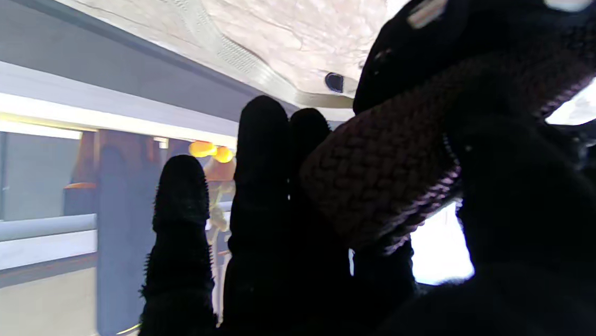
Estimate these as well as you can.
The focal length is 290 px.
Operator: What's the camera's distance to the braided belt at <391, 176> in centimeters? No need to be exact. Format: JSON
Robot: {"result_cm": 9}
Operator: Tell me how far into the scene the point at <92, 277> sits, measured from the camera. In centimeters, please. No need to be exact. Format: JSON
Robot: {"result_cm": 34}
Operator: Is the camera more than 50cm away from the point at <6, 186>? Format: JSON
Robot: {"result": false}
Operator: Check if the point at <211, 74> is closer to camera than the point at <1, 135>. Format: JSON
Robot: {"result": false}
